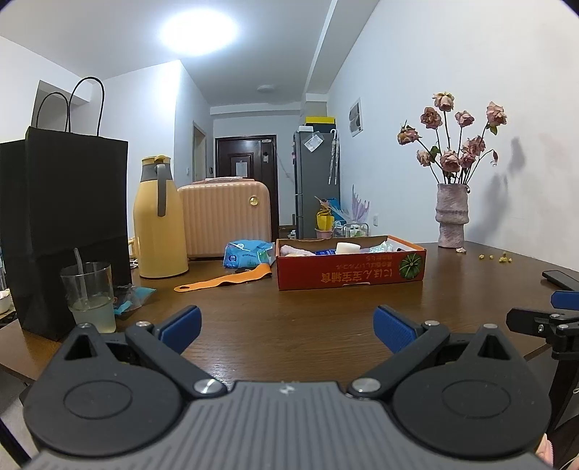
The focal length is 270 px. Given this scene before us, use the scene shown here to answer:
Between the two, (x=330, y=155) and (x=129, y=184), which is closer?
(x=129, y=184)

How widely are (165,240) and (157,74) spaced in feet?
10.141

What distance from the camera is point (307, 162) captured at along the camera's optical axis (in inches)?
130.39

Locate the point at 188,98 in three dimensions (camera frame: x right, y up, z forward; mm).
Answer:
(-1358, 1941, 3108)

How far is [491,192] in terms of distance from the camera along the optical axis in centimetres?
85.1

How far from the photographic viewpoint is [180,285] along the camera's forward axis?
574 millimetres

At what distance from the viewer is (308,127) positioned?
128.80 inches

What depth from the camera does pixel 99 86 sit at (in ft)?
8.092

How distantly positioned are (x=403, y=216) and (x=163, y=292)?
161.5 centimetres

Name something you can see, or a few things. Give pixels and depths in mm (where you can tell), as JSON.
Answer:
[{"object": "peach suitcase", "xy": [226, 219], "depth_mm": 801}, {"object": "white roll", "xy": [347, 248]}, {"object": "shallow red cardboard box", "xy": [349, 273], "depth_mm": 533}, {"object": "drink", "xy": [89, 297], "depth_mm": 279}, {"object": "blue tissue pack", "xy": [246, 253], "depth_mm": 710}, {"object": "orange strap", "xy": [224, 279], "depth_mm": 607}]

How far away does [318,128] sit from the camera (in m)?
3.338

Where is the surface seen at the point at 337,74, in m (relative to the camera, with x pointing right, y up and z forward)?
(0.624, 2.129, 2.926)

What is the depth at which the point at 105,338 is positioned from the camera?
0.078m

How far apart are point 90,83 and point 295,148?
3053 millimetres

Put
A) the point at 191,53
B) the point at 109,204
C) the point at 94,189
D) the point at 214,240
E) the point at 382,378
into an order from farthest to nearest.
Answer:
the point at 191,53 > the point at 214,240 > the point at 109,204 > the point at 94,189 > the point at 382,378

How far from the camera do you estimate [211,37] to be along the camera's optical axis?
2.213 metres

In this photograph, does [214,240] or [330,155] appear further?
[330,155]

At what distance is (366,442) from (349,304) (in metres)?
0.427
